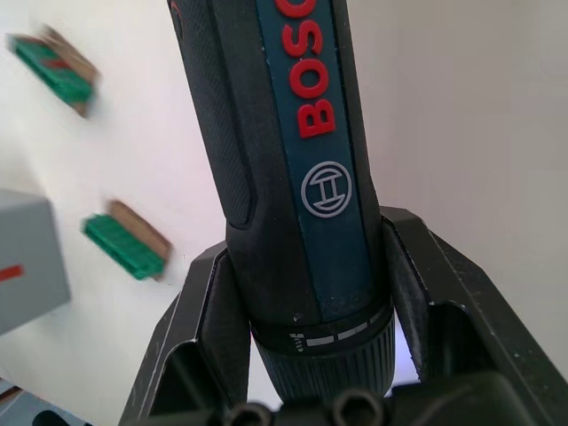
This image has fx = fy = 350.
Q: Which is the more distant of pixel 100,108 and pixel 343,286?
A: pixel 100,108
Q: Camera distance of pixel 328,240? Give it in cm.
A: 7.0
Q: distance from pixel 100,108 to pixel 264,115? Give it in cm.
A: 13.5
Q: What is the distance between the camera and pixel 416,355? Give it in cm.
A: 6.9
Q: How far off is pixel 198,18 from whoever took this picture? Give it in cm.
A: 6.1
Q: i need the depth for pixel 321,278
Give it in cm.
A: 7.2
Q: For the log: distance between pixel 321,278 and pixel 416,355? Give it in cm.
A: 2.4
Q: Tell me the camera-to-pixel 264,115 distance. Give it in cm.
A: 6.3
